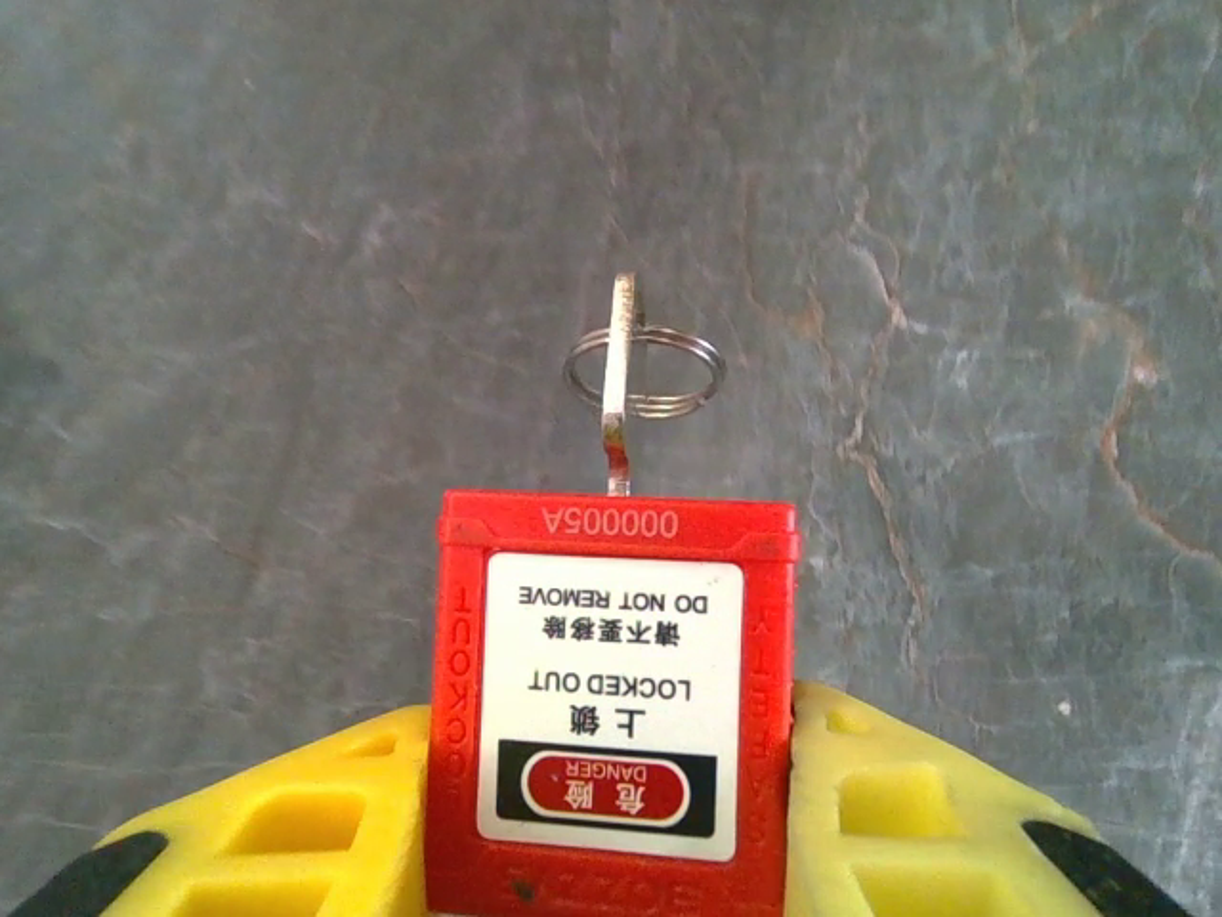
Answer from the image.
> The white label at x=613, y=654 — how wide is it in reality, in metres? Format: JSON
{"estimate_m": 0.026}
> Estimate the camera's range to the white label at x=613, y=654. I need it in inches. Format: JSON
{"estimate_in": 3.0}
